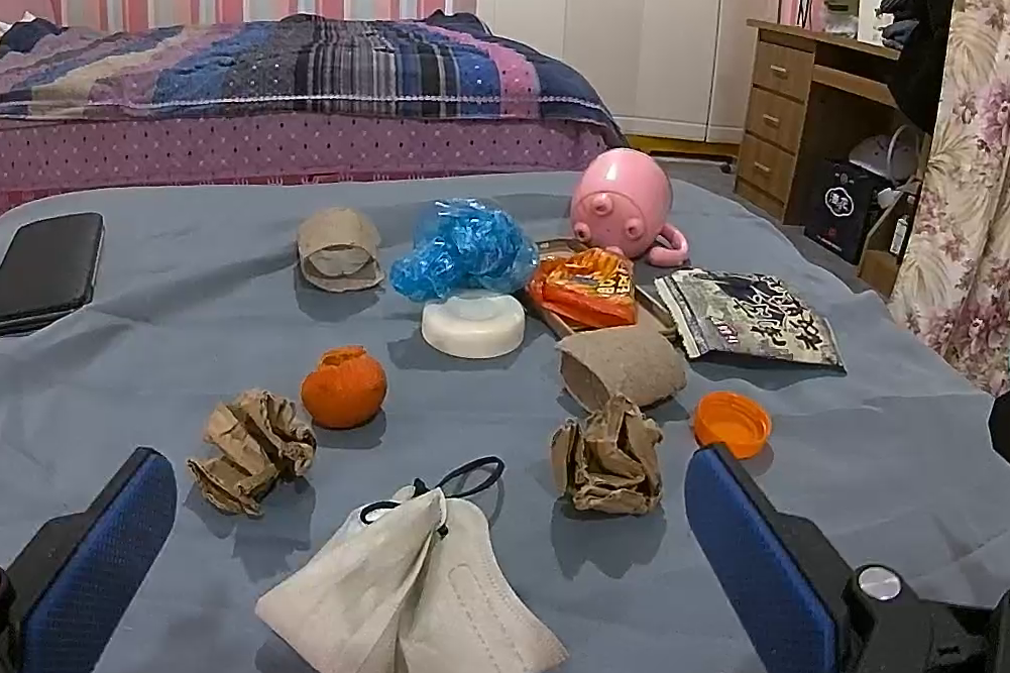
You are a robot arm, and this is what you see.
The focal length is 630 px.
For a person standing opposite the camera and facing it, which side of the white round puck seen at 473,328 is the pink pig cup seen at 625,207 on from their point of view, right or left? Left.
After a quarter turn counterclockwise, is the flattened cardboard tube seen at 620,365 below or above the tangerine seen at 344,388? Above.
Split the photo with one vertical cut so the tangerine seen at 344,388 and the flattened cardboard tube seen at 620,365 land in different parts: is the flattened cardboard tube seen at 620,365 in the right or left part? Right.
